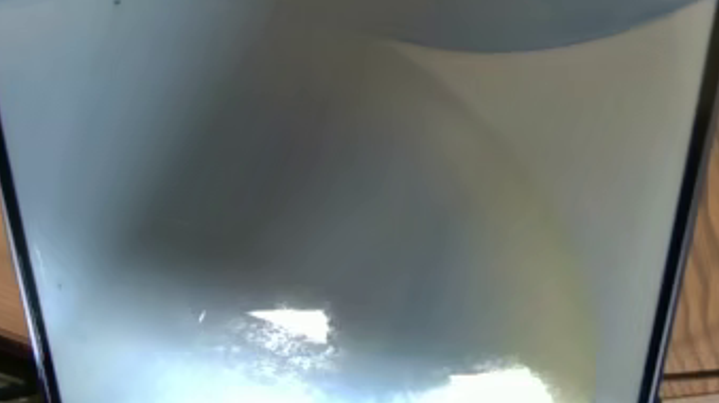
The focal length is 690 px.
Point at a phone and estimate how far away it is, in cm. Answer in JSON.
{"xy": [346, 28], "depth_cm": 6.3}
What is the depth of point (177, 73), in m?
0.065
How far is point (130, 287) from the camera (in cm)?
7.6
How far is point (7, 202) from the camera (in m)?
0.073
